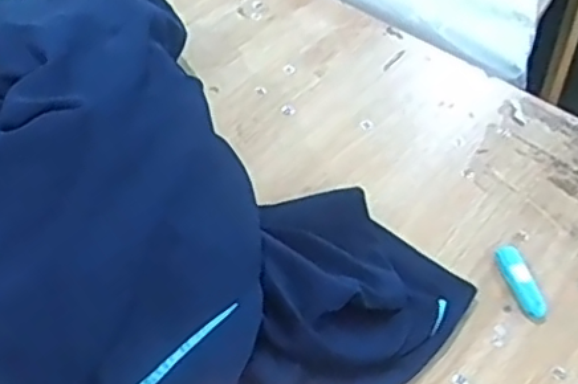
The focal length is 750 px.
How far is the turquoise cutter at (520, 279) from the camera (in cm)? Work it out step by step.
Edge pixels: (501, 246), (542, 321)
Real size parallel to the image plane: about 7.2 cm
Size in pixels = sqrt((542 - 501)^2 + (321 - 246)^2) = 85 px
Distance from the camera = focal length * real size / size in pixels = 750 * 7.2 / 85 = 63.5 cm
